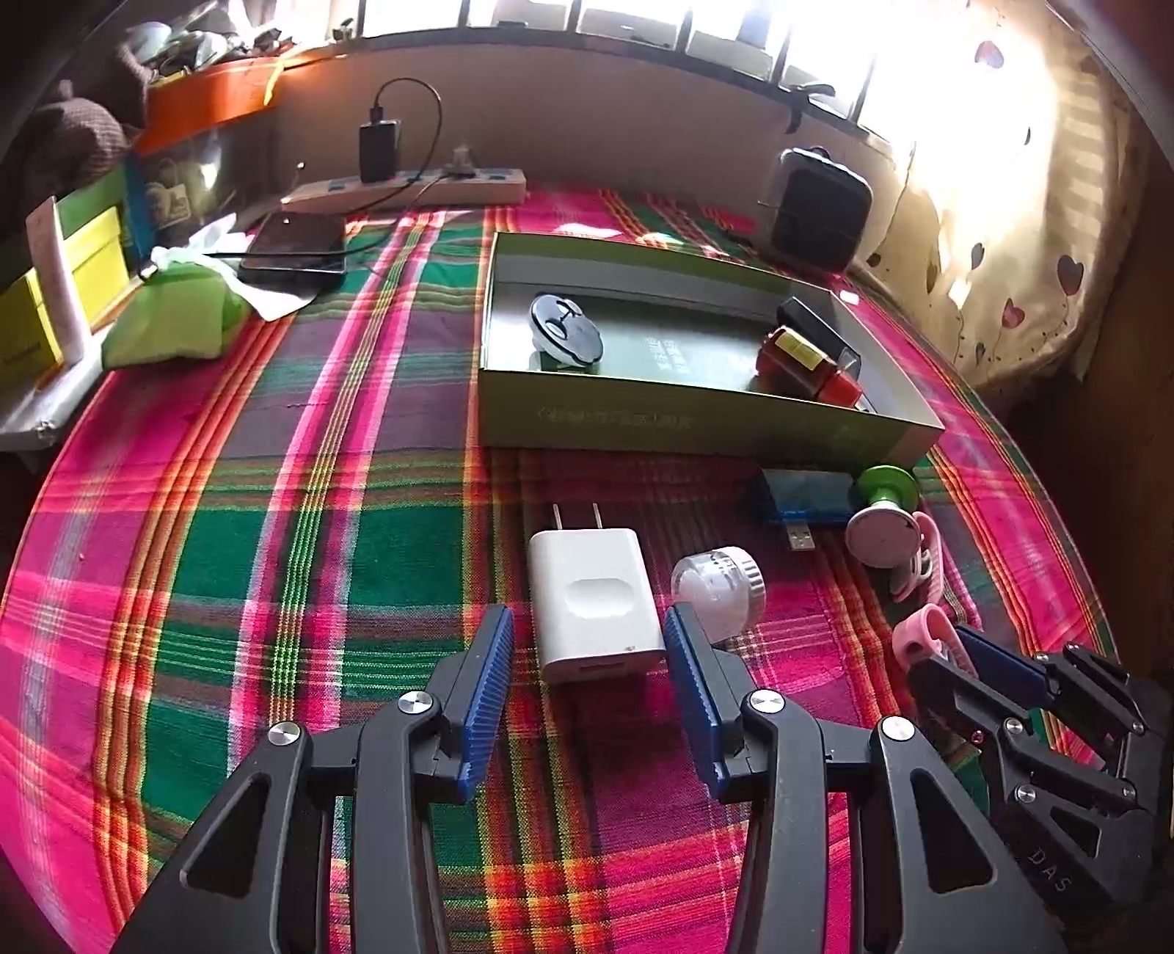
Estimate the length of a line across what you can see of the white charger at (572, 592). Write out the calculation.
True size ≈ 3.2 cm
Opposite edges: (531, 598), (648, 582)
Size in the image = √((648 - 531)² + (598 - 582)²) = 118 px
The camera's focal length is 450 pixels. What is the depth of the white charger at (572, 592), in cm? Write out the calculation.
Distance = focal length · true size / size in the image = 450 · 3.2 / 118 = 12.2 cm
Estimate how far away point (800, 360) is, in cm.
20.4
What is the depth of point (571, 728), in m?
0.112
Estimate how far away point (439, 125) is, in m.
0.400
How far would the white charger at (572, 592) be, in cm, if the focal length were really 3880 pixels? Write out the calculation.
Distance = focal length · true size / size in the image = 3880 · 3.2 / 118 = 105.2 cm
